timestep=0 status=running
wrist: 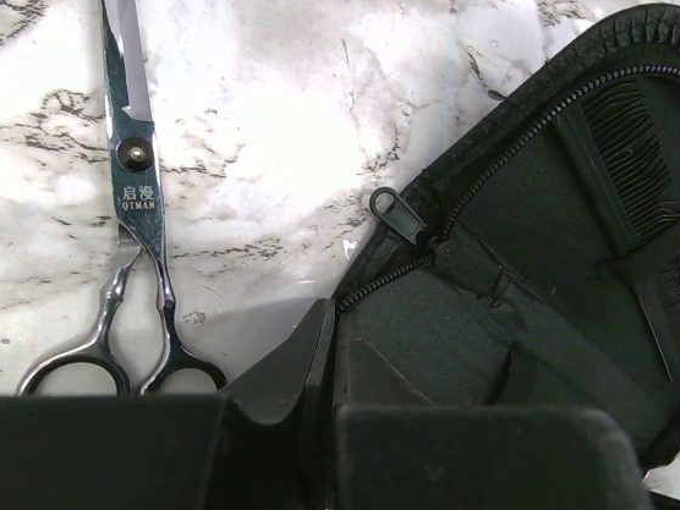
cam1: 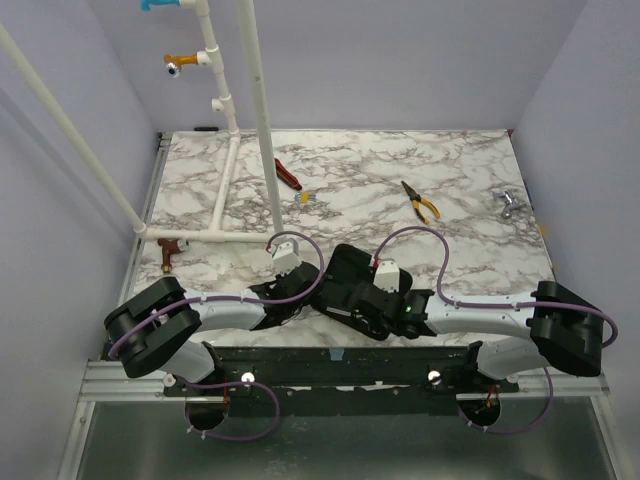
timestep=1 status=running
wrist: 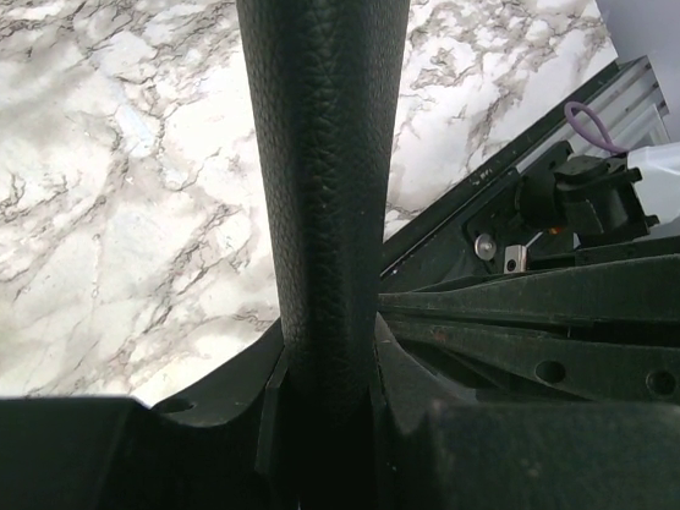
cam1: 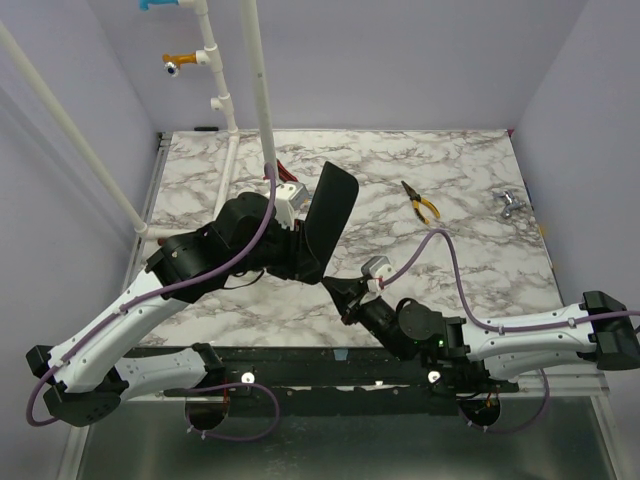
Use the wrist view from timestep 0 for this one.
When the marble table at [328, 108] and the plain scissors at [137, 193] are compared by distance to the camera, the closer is the plain scissors.
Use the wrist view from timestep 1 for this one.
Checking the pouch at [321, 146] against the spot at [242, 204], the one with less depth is the pouch at [321, 146].
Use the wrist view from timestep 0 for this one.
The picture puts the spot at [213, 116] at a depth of 13.2cm.
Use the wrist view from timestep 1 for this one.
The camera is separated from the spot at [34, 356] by 36.1cm.
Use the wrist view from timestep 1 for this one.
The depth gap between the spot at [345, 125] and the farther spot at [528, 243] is 50.0cm.
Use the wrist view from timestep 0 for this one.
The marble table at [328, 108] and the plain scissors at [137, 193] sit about 6.1cm from each other.
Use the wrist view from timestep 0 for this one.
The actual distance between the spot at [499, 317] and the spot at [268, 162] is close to 10.3cm.
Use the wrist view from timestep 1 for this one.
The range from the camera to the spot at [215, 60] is 41.8cm.
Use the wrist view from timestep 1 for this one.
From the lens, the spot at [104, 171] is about 38.1cm away.
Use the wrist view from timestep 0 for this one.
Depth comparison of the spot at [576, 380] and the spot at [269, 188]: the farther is the spot at [576, 380].
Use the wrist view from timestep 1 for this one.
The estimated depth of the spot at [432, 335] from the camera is 17.9cm.
